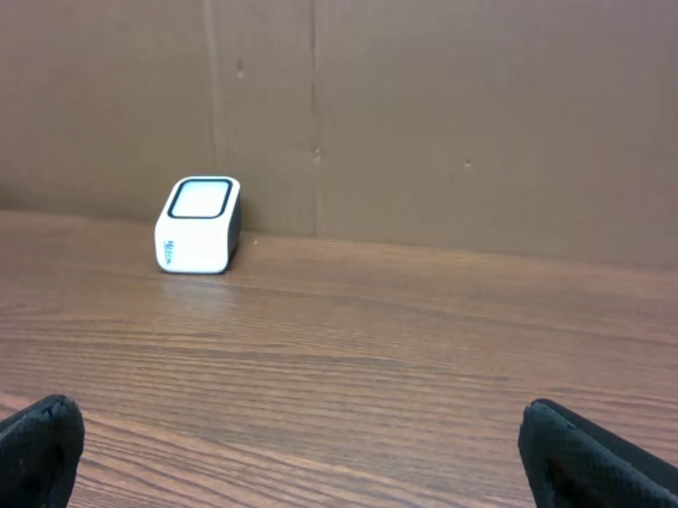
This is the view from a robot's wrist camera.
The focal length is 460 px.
> Estimate the distance from the camera to the point at <677, 64>. Use centimetres. Digits only.
49.4
> Estimate the distance from the camera to the point at <647, 305>. Use centimetres. Digits only.
50.1
> Estimate the distance from the camera to the point at <161, 91>. Use centimetres. Digits only.
62.1
> Estimate the distance from the camera to the point at <605, 86>. Use centimetres. Digits only.
51.4
> Estimate the distance from the camera to the point at <153, 103>. Use centimetres. Digits only.
63.2
> Estimate the distance from the camera to the point at <184, 202>. Use centimetres. Digits only.
56.3
> Report the point-to-point distance between the point at <605, 86> and the point at <647, 336>. Use centimetres. Digits only.
26.6
